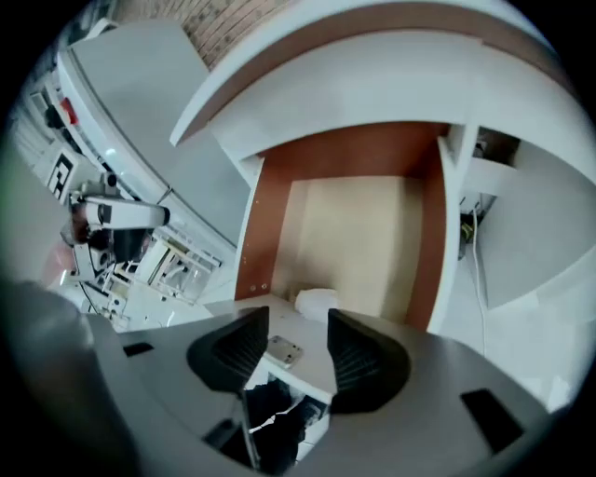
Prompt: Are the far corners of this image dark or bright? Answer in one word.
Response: Dark

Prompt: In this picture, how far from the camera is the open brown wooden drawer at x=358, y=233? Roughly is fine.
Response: Around 24 centimetres

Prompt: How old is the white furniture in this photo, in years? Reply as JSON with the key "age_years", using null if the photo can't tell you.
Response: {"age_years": null}

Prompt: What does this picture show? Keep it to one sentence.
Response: A wide-angle view past a gripper's two dark fingers shows an open drawer with brown sides in white furniture, with a cluttered room to the left.

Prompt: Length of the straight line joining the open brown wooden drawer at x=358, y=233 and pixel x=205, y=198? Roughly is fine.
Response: Around 61 centimetres

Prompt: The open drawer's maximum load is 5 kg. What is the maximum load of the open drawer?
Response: The open drawer's maximum load is 5 kg.

